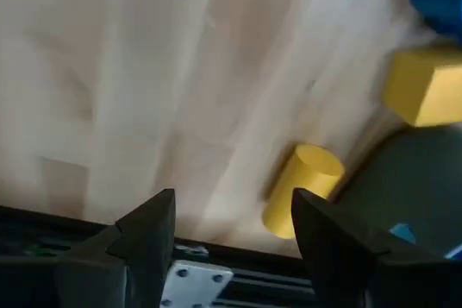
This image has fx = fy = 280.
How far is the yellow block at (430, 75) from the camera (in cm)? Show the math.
Actual size ≈ 3.8 cm
Endpoints: (430, 47), (430, 125)
Apparent size = 125 - 47 = 78 px
Distance = focal length * actual size / apparent size = 280 * 3.8 / 78 = 13.6 cm
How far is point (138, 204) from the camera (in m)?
0.21
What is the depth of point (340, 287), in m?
0.07
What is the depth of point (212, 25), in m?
0.13
